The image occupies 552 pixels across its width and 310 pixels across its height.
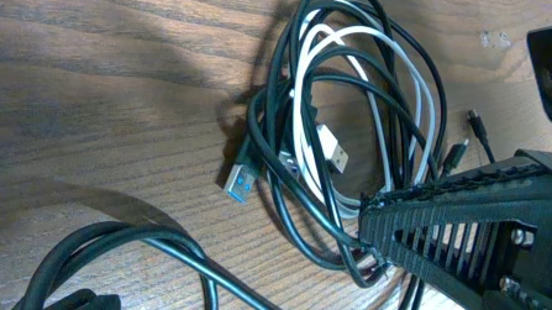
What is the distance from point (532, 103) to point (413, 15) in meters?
0.270

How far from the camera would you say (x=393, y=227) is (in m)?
0.163

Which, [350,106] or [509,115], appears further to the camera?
[509,115]

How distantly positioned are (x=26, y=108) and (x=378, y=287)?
19.3 cm

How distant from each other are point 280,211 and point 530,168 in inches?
4.27

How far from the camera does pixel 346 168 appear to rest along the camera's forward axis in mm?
224

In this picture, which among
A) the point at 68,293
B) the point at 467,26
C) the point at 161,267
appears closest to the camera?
the point at 68,293

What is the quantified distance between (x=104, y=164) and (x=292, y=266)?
0.314ft

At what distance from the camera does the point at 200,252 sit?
0.157m

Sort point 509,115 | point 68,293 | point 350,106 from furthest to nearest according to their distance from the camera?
point 509,115, point 350,106, point 68,293

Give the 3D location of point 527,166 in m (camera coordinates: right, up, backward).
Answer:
(0.108, -0.005, -0.164)

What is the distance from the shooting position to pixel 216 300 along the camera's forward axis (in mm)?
158

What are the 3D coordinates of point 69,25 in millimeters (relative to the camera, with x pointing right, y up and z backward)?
(-69, 44, -140)

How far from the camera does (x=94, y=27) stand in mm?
146

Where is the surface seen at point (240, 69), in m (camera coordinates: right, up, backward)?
(-0.016, 0.039, -0.185)

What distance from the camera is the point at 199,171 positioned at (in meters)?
0.164

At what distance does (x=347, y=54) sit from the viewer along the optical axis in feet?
0.740

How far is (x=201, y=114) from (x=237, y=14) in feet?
0.175

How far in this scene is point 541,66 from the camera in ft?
0.495

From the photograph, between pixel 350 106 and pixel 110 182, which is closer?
pixel 110 182

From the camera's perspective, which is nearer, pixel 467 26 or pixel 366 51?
pixel 366 51

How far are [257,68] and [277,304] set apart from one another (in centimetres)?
11.0

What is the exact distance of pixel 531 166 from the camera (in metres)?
0.163
